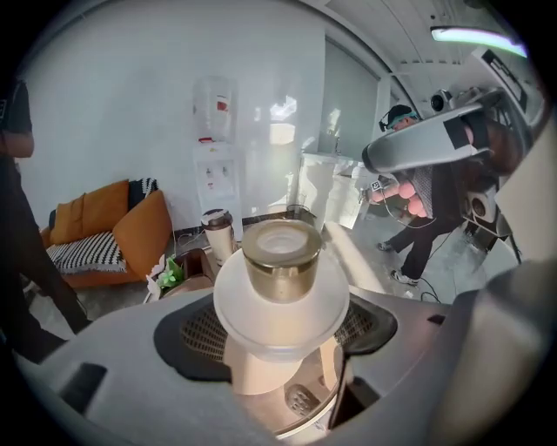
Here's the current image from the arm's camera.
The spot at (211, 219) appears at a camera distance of 32.7 cm.
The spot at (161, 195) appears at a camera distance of 91.5 cm.
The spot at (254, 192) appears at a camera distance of 134.7 cm.
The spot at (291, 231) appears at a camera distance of 6.5 cm.
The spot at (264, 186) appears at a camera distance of 136.5 cm.
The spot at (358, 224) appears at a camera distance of 167.3 cm.
